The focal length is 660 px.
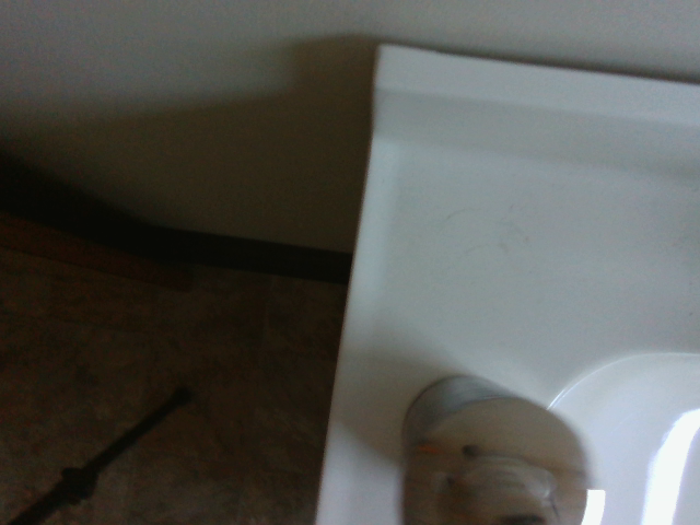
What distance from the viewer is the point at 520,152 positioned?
1.173ft

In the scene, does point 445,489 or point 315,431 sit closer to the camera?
point 445,489

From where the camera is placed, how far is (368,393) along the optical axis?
36.6 cm

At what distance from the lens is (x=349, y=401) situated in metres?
0.367

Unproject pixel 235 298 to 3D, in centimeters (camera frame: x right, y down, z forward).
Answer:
(-21.2, 7.7, 121.7)

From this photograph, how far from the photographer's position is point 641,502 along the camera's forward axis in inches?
14.32

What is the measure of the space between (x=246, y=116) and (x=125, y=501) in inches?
38.74

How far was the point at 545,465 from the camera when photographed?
22.6 centimetres

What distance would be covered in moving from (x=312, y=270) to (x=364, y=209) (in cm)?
80.1

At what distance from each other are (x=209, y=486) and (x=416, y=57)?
1061 millimetres

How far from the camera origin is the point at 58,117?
540 millimetres

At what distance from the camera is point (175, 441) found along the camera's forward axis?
1207 millimetres

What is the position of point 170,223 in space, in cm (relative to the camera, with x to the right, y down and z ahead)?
(-29.2, -5.3, 107.0)

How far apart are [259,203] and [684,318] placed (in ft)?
1.681

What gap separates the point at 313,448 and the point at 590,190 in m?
0.924

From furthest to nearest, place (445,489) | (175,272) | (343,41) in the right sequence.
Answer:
(175,272), (343,41), (445,489)

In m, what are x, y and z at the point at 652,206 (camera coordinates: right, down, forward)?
(0.162, -0.027, 0.361)

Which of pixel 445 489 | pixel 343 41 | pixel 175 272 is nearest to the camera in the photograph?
pixel 445 489

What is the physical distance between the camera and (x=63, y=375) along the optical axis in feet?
4.043

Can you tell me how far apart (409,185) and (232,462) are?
95.2 cm

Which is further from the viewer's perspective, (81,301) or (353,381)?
(81,301)

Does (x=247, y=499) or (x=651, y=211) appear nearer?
(x=651, y=211)

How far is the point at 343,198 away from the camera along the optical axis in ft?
2.208
